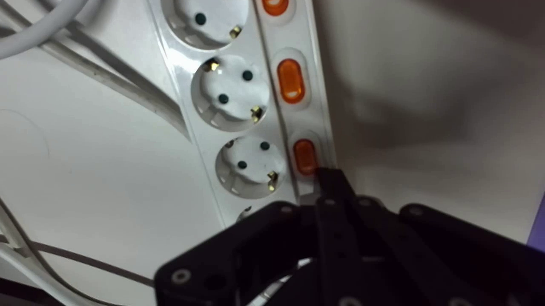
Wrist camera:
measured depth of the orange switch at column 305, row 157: 0.170 m.
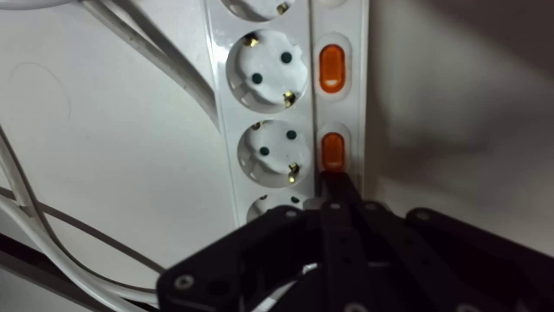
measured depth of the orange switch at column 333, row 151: 0.165 m.
